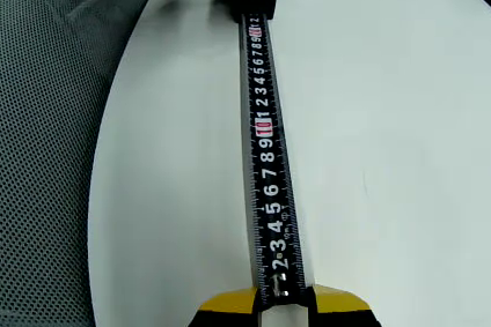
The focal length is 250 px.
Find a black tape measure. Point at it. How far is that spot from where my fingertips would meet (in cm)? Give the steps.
Where the fingertips would meet: pixel (284, 284), depth ≈ 12.5 cm
Black tape measure: pixel (273, 235), depth ≈ 12.5 cm
Ahead = object depth - fingertip depth = 12.5 - 12.5 = 0.0 cm
Right of the fingertips ≈ -0.6 cm
Down from the fingertips ≈ -2.9 cm
Total distance = √(ahead² + right² + down²) = √(0.0² + (-0.6)² + (-2.9)²) = 3.0 cm
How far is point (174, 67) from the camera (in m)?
0.183
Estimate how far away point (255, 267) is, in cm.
12.1
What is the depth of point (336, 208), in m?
0.138
